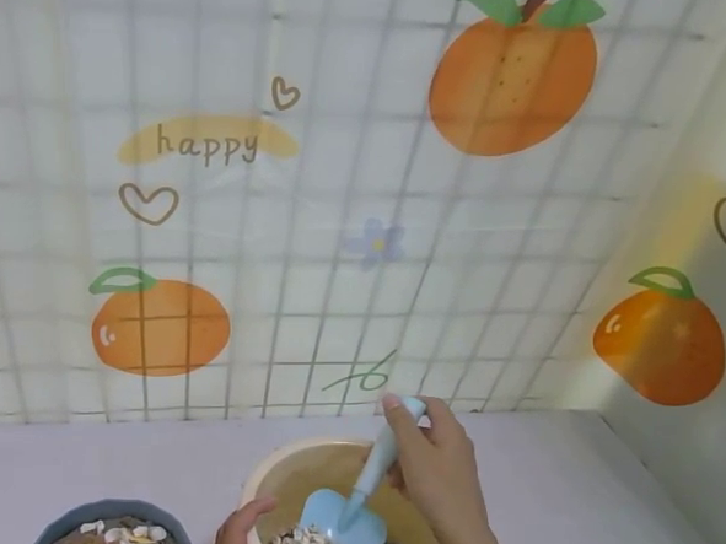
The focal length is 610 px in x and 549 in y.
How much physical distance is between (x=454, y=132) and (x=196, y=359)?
397 mm

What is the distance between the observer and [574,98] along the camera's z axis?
0.61 meters

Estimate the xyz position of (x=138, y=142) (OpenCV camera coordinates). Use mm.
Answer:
(-200, -129, 522)

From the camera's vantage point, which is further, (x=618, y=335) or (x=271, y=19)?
(x=618, y=335)

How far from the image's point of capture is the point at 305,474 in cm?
58.0

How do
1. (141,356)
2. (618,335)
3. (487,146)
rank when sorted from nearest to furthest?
(487,146) → (141,356) → (618,335)

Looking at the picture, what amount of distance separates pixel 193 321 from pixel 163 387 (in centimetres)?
12.5

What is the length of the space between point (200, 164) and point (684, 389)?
2.051ft

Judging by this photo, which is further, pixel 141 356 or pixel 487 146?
pixel 141 356

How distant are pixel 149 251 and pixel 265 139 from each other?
17.3 cm

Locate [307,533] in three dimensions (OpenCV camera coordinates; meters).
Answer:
(-0.046, 0.240, 0.494)

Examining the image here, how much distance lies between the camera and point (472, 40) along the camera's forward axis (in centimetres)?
54.2

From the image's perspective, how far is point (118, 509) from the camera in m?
0.50

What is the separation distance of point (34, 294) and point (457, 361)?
52.4 cm

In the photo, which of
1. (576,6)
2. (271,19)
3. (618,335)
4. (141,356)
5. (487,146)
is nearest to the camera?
(271,19)

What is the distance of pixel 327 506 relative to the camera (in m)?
0.52

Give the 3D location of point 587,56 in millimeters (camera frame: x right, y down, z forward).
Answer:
(187, -206, 588)

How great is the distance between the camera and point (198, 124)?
52.7cm

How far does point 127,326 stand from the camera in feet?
2.12

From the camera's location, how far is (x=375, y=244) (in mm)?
650

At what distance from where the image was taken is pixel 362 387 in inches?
31.59

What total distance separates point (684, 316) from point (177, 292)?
57.6 centimetres
